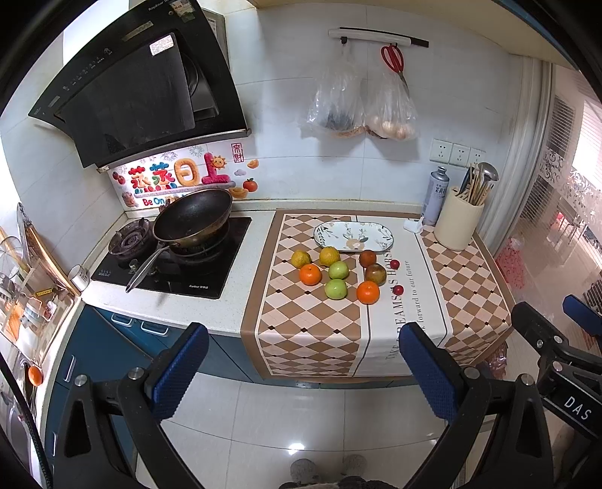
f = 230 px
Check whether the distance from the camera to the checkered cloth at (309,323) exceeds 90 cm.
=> No
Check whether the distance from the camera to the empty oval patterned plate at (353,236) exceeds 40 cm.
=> Yes
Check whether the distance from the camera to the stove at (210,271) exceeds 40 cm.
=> Yes
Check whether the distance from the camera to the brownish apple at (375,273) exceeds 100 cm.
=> No
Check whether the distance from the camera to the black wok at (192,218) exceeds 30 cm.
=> Yes
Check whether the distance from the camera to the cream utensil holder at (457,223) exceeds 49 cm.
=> Yes
